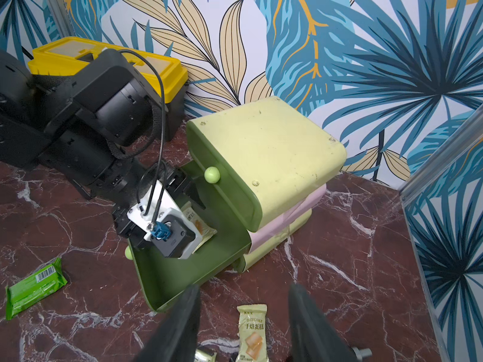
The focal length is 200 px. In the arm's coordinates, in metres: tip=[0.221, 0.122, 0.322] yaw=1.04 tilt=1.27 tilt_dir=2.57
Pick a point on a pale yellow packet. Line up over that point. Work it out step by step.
Pale yellow packet: at (253, 313)
Where the gripper would land: below the image
Offset right in the image ≈ 0.060 m
Offset up in the image ≈ 0.069 m
Image right, in the arm's axes = (cos(yaw), sin(yaw)) = (cos(1.04), sin(1.04)) = (0.506, 0.862)
Image up, in the arm's axes = (-sin(yaw), cos(yaw)) = (-0.862, 0.506)
Move = offset right · image right + offset up · image up = 0.060 · (0.506, 0.862) + 0.069 · (-0.862, 0.506) = (-0.029, 0.087) m
Target = tip + move = (0.221, 0.122) + (-0.029, 0.087) = (0.192, 0.209) m
Distance to move = √((-0.029)² + 0.087²) = 0.092 m
Already lined up (within 0.02 m)? 0.092 ≥ 0.02, so no
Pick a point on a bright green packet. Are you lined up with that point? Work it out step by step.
Bright green packet: at (44, 283)
Where the gripper would land: below the image
Offset right in the image ≈ -0.290 m
Offset up in the image ≈ 0.092 m
Image right, in the arm's axes = (cos(yaw), sin(yaw)) = (cos(1.04), sin(1.04)) = (0.506, 0.862)
Image up, in the arm's axes = (-sin(yaw), cos(yaw)) = (-0.862, 0.506)
Move = offset right · image right + offset up · image up = -0.290 · (0.506, 0.862) + 0.092 · (-0.862, 0.506) = (-0.226, -0.203) m
Target = tip + move = (0.221, 0.122) + (-0.226, -0.203) = (-0.005, -0.081) m
Distance to move = √((-0.226)² + (-0.203)²) = 0.304 m
Lined up (within 0.02 m)? 0.304 ≥ 0.02, so no
